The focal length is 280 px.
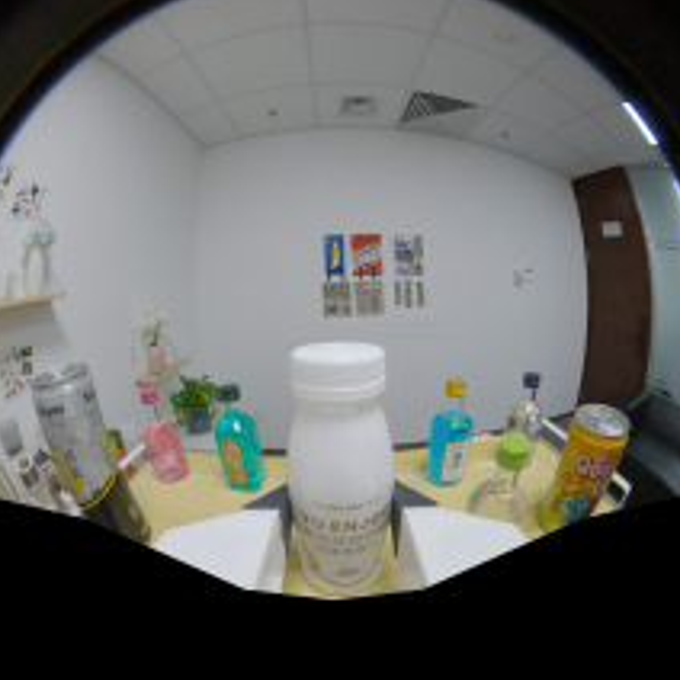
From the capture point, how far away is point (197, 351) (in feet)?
6.112

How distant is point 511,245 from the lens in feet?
6.192

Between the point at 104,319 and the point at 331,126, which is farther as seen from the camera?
the point at 331,126

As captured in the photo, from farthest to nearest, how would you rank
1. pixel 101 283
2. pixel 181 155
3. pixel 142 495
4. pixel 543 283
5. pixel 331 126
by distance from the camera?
pixel 543 283 > pixel 331 126 > pixel 181 155 > pixel 101 283 > pixel 142 495

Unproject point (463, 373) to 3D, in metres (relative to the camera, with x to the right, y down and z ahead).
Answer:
(0.967, 0.258, 2.037)

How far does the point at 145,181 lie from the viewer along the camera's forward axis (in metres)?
1.079

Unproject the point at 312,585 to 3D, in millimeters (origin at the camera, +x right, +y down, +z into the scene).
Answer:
(-16, 149, 120)

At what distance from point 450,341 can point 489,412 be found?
0.762 meters

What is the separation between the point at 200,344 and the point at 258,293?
59.7 centimetres

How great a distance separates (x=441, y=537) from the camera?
0.216ft

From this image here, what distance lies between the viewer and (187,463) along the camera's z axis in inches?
9.70

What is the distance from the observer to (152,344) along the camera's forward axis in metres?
1.165

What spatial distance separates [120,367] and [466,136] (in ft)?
9.340

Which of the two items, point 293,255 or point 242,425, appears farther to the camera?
point 293,255

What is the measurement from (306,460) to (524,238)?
2.549 m

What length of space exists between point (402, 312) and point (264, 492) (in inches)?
71.96

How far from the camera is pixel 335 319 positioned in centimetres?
194.3

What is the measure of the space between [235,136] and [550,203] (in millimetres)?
2839

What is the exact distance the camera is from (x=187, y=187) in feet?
5.228

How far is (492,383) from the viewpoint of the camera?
6.771 ft

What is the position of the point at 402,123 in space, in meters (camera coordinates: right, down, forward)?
(0.489, -1.670, 1.619)

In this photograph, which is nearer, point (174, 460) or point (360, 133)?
point (174, 460)

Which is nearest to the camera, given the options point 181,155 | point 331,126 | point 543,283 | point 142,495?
point 142,495
